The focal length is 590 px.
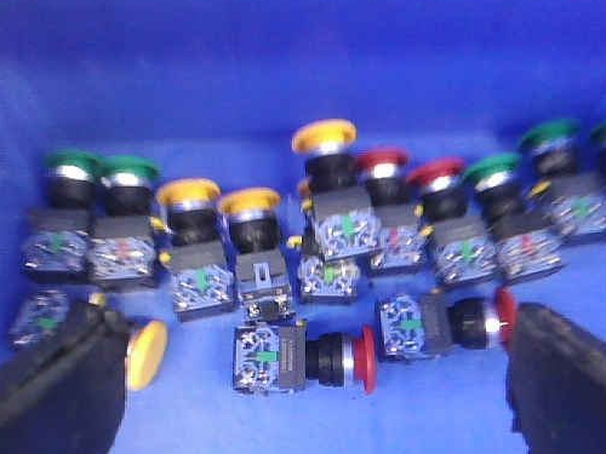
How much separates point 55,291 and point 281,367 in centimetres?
13.1

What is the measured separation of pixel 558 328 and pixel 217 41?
25.9cm

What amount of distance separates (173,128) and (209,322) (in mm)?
125

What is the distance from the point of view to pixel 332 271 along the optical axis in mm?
343

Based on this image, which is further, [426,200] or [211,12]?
[426,200]

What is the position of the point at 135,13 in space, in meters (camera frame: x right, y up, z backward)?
(-0.081, 0.103, -0.287)

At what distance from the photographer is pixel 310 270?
0.343m

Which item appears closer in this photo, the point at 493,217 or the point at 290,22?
the point at 290,22

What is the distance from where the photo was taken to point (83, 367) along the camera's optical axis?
0.288 ft

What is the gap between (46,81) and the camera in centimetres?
32.7

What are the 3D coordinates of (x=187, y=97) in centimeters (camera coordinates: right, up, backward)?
(-6.8, 7.7, -35.0)

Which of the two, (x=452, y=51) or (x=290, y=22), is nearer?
(x=290, y=22)

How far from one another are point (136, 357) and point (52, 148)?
143 mm

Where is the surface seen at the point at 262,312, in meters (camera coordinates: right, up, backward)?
(-0.023, -0.048, -0.332)

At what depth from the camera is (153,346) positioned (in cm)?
32.1

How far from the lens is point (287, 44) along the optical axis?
31.3cm

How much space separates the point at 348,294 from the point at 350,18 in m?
0.150

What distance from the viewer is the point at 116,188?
13.92 inches

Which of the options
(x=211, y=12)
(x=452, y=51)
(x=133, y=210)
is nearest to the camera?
(x=211, y=12)

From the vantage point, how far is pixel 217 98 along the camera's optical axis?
1.157 ft

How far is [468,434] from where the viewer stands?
13.22 inches

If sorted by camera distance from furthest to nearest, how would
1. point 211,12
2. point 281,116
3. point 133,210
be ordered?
1. point 281,116
2. point 133,210
3. point 211,12

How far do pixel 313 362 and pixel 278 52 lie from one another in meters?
0.169
